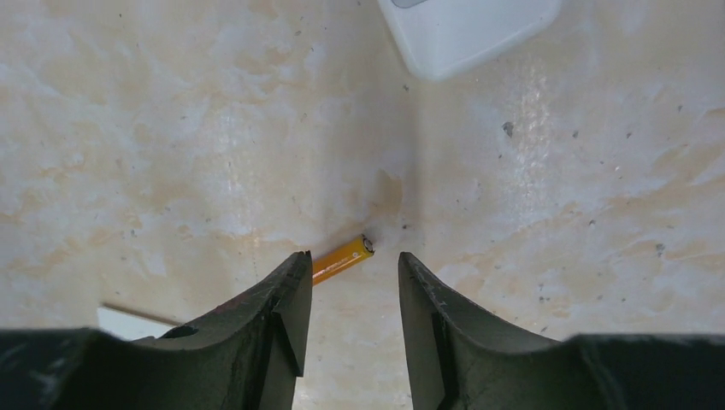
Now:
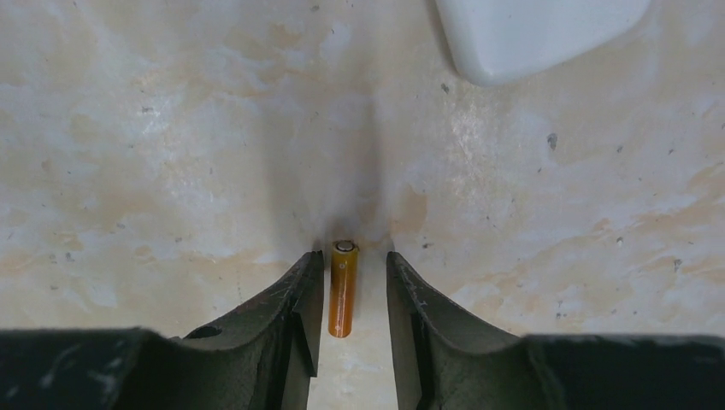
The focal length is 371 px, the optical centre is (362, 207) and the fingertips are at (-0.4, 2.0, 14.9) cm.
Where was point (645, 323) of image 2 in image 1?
[637, 311]
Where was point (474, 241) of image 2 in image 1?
[448, 223]
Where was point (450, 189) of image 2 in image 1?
[421, 174]
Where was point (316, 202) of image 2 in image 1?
[310, 188]
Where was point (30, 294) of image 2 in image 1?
[107, 263]
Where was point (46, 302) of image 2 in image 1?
[118, 270]
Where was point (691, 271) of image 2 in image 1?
[677, 256]
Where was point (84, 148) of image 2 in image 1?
[143, 148]
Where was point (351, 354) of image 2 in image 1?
[350, 329]
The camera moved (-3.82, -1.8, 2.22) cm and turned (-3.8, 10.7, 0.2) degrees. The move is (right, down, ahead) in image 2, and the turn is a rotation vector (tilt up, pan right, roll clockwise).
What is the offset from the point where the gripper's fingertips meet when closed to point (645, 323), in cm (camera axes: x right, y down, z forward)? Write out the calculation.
Same point in image 1: (637, 311)
Lens distortion: small
With the camera's turn undone = (637, 311) rotated by (3.8, -10.7, -0.2) degrees = (539, 275)
Disparity in x = 539 - 645 = -106 px
Pixels from centre = 539 - 362 = 177 px
Depth = (focal length · move right - pixels from centre · move ahead) / disparity = (371 · (-3.82) - 177 · 2.22) / (-106) = (-1417.22 - 392.94) / (-106) = -1810.16 / (-106) = 17.1 cm
Right of the camera ≈ 13.2 cm
Down from the camera ≈ 5.4 cm
Offset = (right, down, depth) - fingertips = (13.2, 5.4, 17.1) - (-0.4, 2.0, 14.9) = (13.6, 3.4, 2.2) cm
Would the fingertips close on that exact spot? no
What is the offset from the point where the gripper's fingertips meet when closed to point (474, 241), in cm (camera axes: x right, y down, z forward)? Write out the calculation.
Same point in image 1: (448, 223)
Lens distortion: small
With the camera's turn undone = (448, 223) rotated by (3.8, -10.7, -0.2) degrees = (377, 198)
Disparity in x = 377 - 474 = -97 px
Pixels from centre = 377 - 362 = 15 px
Depth = (focal length · move right - pixels from centre · move ahead) / disparity = (371 · (-3.82) - 15 · 2.22) / (-97) = (-1417.22 - 33.3) / (-97) = -1450.52 / (-97) = 15.0 cm
Right of the camera = (x - centre x) · depth / focal length = (474 - 362) · 15.0 / 371 = 4.5 cm
Down from the camera = (y - centre y) · depth / focal length = (241 - 207) · 15.0 / 371 = 1.4 cm
Offset = (right, down, depth) - fingertips = (4.5, 1.4, 15.0) - (-0.4, 2.0, 14.9) = (4.9, -0.6, 0.1) cm
Would the fingertips close on that exact spot? maybe
